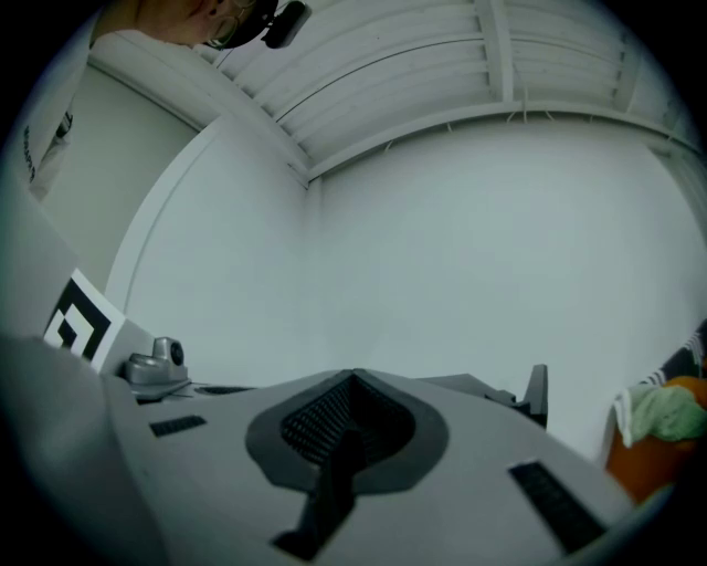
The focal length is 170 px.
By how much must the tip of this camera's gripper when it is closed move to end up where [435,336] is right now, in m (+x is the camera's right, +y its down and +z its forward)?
(0.358, 0.179, 0.563)

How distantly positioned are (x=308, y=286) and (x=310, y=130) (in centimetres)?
127.1

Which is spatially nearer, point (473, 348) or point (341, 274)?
point (473, 348)

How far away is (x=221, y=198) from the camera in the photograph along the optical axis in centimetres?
66.0

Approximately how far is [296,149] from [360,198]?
0.749 metres

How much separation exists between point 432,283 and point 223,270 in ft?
3.202

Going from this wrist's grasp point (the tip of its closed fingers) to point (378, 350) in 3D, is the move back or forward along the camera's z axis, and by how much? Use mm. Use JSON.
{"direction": "forward", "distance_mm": 655}

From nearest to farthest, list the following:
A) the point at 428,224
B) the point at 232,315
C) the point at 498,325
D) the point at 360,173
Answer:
the point at 498,325 < the point at 232,315 < the point at 428,224 < the point at 360,173

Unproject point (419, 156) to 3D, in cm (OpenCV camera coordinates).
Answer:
(45.4, -91.1, 97.6)

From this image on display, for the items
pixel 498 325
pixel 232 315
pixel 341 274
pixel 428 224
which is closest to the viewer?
pixel 498 325

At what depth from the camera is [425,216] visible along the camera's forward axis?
2.753ft

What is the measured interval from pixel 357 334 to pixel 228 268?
0.714 metres

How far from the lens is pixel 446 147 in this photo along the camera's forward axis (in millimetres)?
898

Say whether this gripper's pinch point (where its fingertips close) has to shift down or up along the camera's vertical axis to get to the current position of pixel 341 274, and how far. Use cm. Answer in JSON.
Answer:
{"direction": "up", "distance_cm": 10.6}

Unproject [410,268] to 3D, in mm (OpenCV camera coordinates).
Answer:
(273, -78, 804)

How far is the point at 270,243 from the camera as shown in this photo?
0.917 meters

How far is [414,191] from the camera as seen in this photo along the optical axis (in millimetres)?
912

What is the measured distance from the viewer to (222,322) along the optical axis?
604 mm

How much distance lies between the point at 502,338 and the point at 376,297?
1.993 feet

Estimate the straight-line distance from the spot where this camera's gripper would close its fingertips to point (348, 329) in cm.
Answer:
77.5

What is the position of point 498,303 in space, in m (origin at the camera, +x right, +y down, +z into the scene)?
(0.615, 0.085, 0.582)

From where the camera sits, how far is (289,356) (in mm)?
886

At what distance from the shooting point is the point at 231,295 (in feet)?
2.183

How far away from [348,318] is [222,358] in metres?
0.630

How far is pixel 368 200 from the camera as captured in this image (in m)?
1.046

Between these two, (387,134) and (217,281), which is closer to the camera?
(217,281)

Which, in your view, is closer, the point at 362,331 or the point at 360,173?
the point at 362,331
